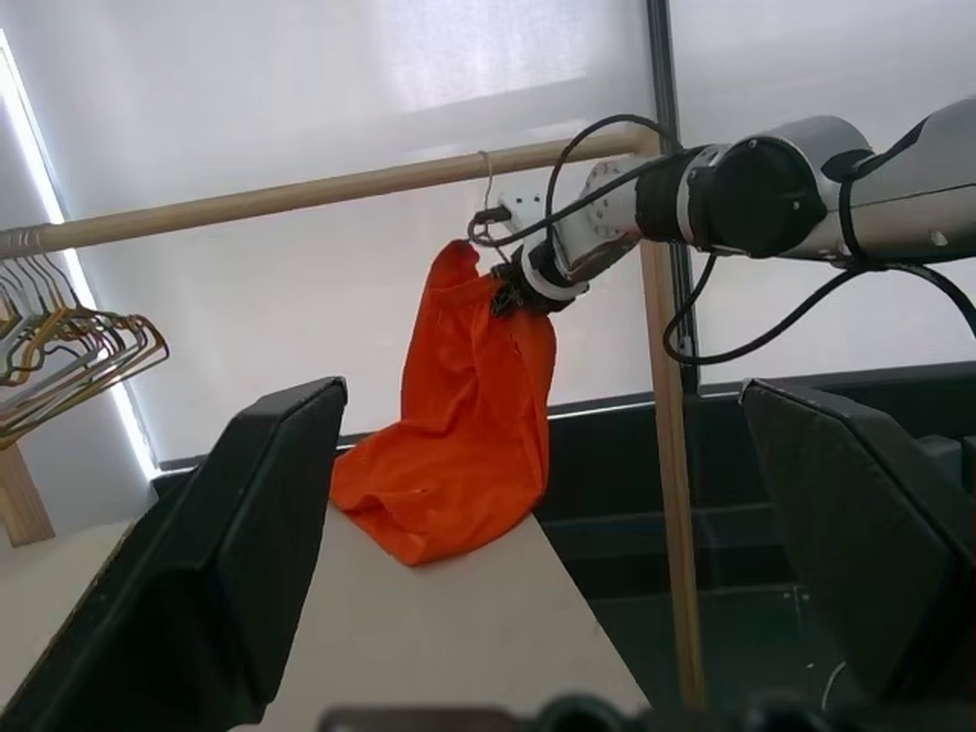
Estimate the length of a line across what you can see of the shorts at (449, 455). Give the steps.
True size ≈ 25.9 cm
Endpoints: (399, 560), (521, 309)
Apparent size = √((521 − 399)² + (560 − 309)²) = 279 px
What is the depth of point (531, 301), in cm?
56.9
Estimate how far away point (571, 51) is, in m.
1.09
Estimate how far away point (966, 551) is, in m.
0.06
